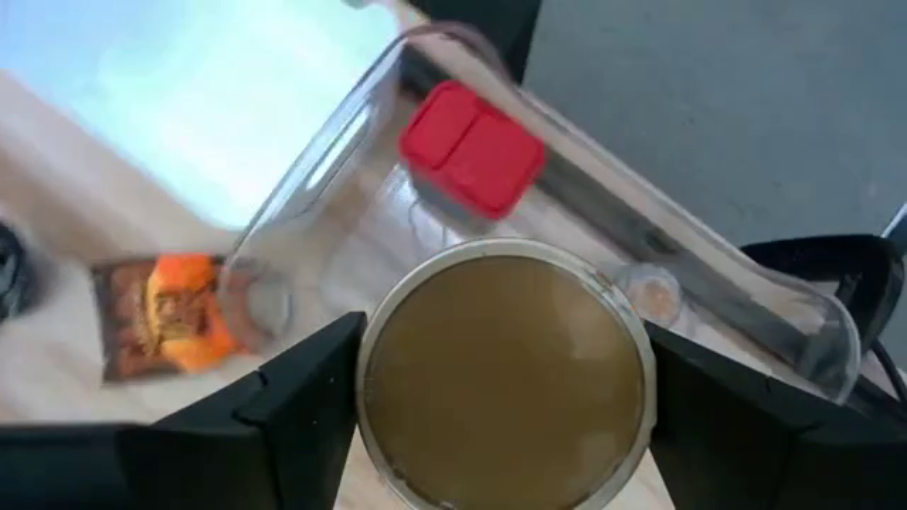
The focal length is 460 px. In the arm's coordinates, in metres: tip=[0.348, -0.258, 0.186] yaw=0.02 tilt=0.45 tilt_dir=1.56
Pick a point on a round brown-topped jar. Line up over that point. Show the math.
Round brown-topped jar: pixel (503, 371)
Where the gripper would land: (499, 336)
Gap right in the picture ≈ -0.001 m
Gap up in the picture ≈ -0.005 m
Picture right, in the arm's axes = (cos(yaw), sin(yaw)) = (cos(0.02), sin(0.02)) = (1.000, 0.020)
Picture up, in the arm's axes = (-sin(yaw), cos(yaw)) = (-0.020, 1.000)
Move = gap right · picture right + gap up · picture up = -0.001 · (1.000, 0.020) + (-0.005) · (-0.020, 1.000) = (-0.001, -0.005) m
Target = tip + move = (0.348, -0.258) + (-0.001, -0.005) = (0.347, -0.263) m
Distance to move = √((-0.001)² + (-0.005)²) = 0.005 m
Lined up before the move (within 0.02 m)? 0.005 < 0.02, so yes
